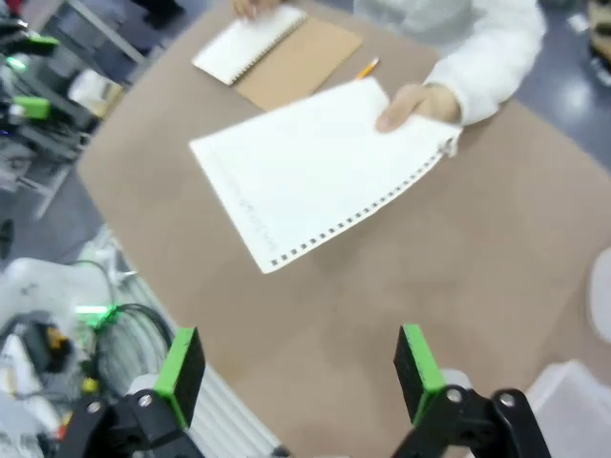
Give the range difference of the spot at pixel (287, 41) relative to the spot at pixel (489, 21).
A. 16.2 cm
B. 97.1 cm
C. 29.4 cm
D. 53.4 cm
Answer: A. 16.2 cm
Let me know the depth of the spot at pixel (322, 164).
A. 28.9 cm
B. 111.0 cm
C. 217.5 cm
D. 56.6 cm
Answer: A. 28.9 cm
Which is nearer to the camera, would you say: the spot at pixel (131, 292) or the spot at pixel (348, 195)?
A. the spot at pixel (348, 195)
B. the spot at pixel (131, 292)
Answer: A. the spot at pixel (348, 195)
